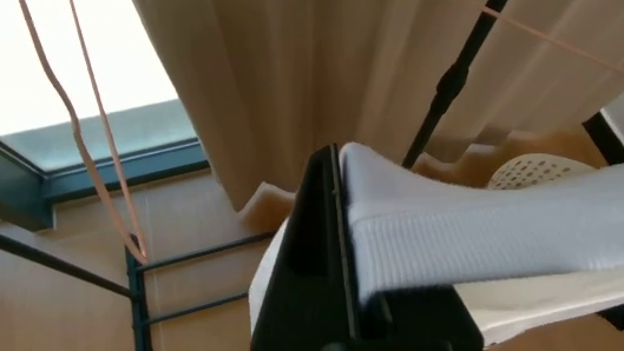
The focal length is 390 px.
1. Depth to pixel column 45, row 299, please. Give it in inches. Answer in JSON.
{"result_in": 47.7}
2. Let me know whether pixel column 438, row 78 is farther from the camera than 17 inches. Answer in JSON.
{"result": true}
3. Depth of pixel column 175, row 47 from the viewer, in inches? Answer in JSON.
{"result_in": 26.3}
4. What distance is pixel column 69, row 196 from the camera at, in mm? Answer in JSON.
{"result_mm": 1316}
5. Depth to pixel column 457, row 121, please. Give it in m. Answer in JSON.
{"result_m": 1.210}
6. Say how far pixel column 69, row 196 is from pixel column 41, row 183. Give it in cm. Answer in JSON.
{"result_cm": 9.3}
